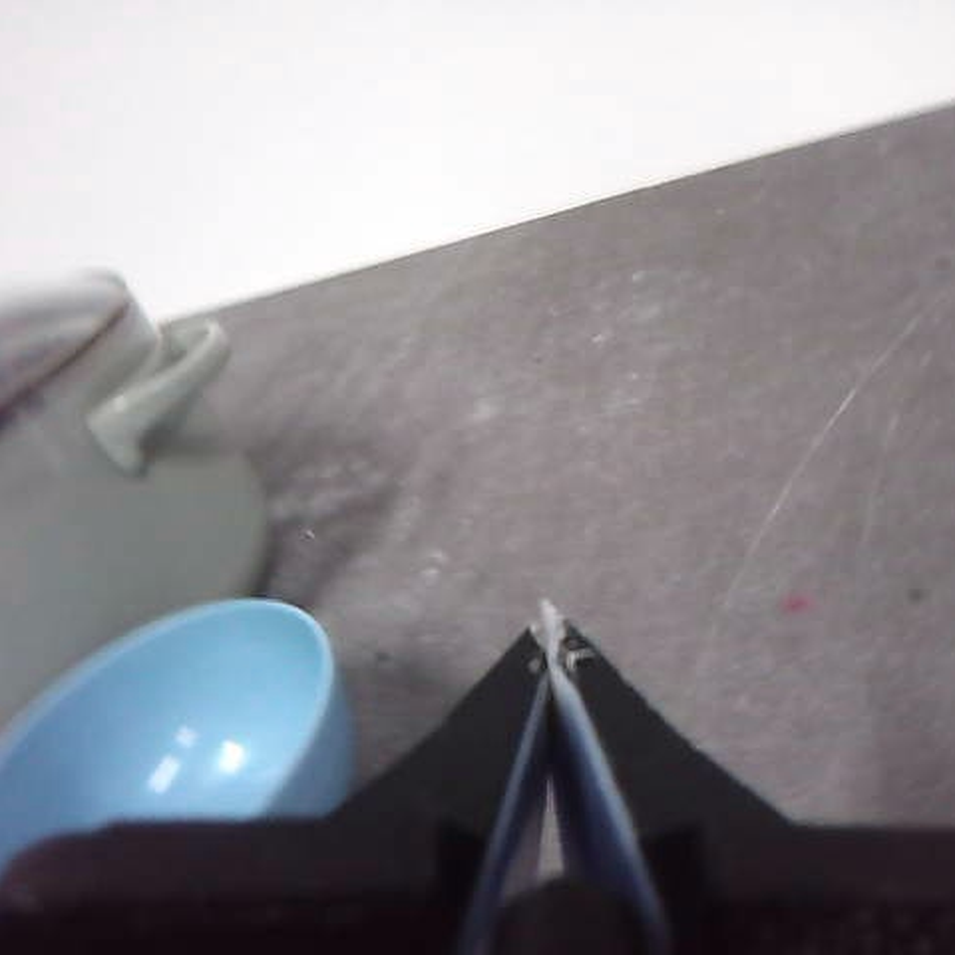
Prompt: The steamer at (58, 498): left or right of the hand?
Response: Left.

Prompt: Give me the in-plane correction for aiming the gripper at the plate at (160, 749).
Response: Left by 5 inches, down by 5 inches.

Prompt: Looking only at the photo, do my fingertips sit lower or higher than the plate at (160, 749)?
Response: Higher.

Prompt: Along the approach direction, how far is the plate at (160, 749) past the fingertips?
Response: 6 inches.

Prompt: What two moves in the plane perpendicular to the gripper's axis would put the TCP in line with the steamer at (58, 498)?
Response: Left by 7 inches, down by 2 inches.

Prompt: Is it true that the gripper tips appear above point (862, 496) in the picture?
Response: No.

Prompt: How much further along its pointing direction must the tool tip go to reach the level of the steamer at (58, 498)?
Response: 6 inches.

